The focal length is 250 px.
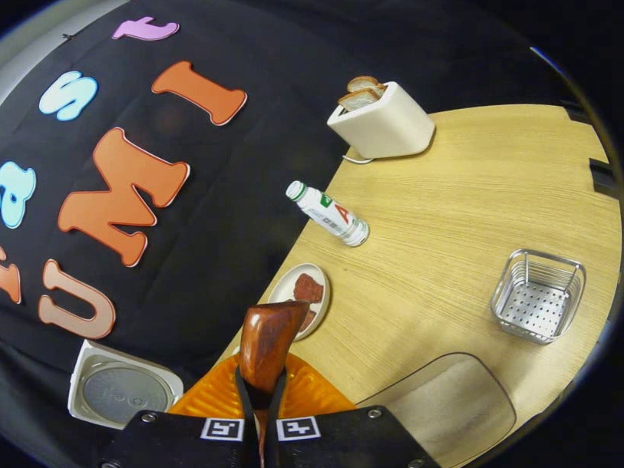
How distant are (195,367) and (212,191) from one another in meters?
0.77

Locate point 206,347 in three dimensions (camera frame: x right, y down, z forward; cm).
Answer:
(-37.0, 48.2, 74.0)

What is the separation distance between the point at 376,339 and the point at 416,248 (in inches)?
7.00

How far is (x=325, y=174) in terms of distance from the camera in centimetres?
76.7

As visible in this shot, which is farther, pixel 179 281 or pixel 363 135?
pixel 179 281

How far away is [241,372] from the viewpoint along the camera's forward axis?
9.6 centimetres

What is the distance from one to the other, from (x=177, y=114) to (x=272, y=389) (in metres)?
0.71

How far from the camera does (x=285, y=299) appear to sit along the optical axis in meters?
0.58

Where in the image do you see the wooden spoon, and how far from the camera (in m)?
[267, 344], 0.094 m

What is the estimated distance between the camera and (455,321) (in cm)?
26.8

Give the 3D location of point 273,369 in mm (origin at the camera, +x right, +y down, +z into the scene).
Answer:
(-14, 71, 96)

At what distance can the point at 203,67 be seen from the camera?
1.681ft

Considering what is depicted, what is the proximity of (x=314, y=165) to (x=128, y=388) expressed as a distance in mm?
836

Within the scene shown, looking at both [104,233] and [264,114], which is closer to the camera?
[104,233]

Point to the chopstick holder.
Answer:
(538, 295)

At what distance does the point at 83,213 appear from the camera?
0.44m

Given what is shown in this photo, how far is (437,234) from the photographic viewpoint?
36.3 centimetres

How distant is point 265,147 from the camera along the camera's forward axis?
655 millimetres

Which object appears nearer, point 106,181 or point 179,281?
point 106,181
